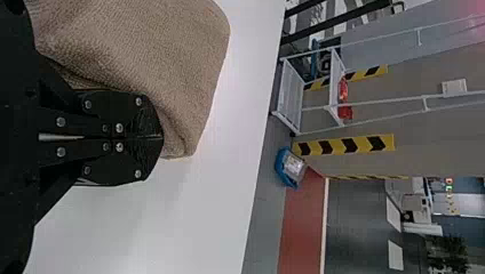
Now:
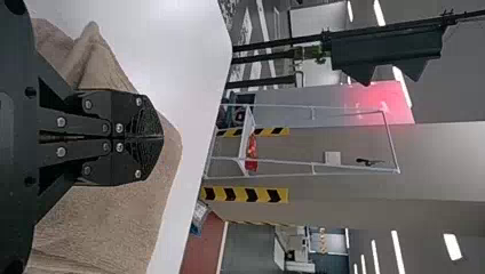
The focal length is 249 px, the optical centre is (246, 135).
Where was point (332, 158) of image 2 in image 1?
[452, 88]
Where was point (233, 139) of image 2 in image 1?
[321, 92]
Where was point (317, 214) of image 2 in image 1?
[437, 159]
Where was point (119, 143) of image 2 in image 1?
on the gripper
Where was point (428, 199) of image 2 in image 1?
out of view
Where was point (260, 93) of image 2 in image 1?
[347, 33]
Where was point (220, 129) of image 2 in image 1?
[306, 82]
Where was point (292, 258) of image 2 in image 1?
[410, 219]
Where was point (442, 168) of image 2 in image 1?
out of view
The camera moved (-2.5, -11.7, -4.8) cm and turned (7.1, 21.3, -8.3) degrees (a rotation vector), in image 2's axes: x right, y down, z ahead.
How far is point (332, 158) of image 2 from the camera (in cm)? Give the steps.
Match in image 1: (452, 88)
Lens distortion: small
Corrected for the turn = (452, 88) rotated by (-7.1, -21.3, 8.3) degrees = (329, 144)
Disparity in y = 144 − 158 = -14 px
Pixels from centre = 144 − 135 = 9 px
Depth = (focal length × move down − pixels from centre × move ahead) / disparity = (249 × (-11.7) − 9 × (-4.8)) / (-14) = (-2913.3 − (-43.2)) / (-14) = -2870.1 / (-14) = 205.0 cm
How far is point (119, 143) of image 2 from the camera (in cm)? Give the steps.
Match in image 1: it moves with the camera, so can't triangulate
Depth by eye ≈ 16.0 cm
